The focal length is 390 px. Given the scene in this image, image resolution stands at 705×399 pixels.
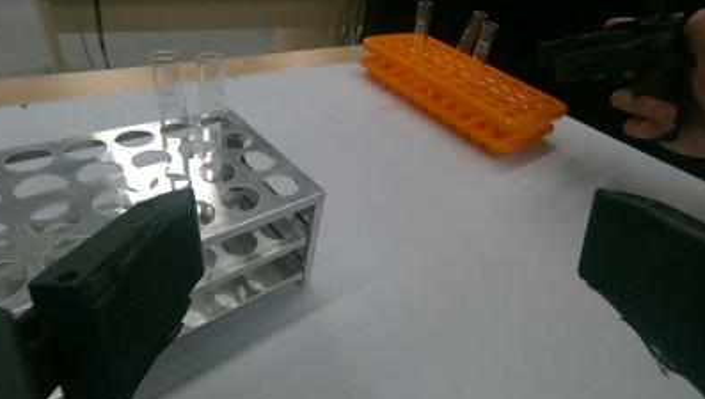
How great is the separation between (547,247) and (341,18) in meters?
1.76

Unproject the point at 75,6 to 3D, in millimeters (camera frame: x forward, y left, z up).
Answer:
(1218, 899, 629)

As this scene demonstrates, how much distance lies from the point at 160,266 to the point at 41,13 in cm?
160.7

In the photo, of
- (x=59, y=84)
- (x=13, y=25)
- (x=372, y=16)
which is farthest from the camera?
(x=13, y=25)

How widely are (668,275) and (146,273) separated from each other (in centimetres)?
9.6

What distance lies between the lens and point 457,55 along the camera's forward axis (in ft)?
1.71

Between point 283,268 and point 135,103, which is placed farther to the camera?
point 135,103

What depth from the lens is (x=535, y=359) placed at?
0.765 feet

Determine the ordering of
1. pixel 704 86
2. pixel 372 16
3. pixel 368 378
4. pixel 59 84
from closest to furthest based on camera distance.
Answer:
1. pixel 368 378
2. pixel 704 86
3. pixel 59 84
4. pixel 372 16

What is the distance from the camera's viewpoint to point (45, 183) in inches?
6.81

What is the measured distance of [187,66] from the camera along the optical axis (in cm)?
49.2

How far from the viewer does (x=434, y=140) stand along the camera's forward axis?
0.42 metres

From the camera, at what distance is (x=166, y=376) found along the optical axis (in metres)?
0.18

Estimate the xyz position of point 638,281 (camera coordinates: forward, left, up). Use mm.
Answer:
(78, -58, -17)

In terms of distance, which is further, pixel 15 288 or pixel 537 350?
pixel 537 350

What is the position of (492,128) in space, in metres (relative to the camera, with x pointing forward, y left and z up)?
(0.424, -0.155, 0.078)

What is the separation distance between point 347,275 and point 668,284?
195 millimetres

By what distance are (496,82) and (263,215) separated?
1.271 ft

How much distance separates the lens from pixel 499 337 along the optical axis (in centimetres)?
24.0

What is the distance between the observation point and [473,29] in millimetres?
438

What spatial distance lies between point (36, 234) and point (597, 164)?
1.704ft

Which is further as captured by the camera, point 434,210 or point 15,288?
point 434,210

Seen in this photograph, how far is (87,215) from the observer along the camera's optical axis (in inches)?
6.21
